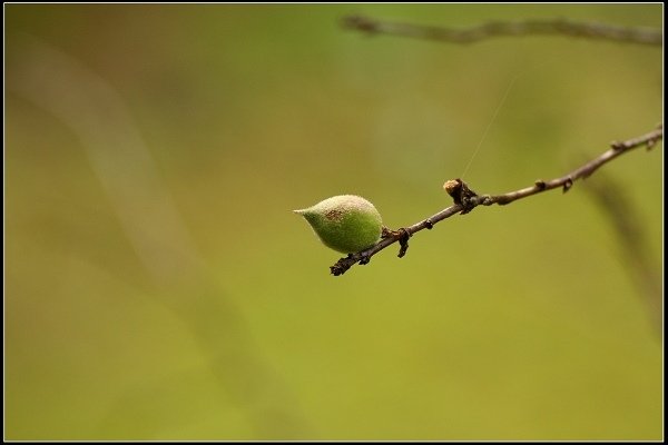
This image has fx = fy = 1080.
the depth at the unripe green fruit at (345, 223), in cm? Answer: about 24.3 cm
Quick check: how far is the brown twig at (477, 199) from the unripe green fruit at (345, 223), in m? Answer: about 0.032 m
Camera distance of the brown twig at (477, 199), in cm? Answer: about 25.0 cm
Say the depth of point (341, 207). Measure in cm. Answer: about 24.6 cm
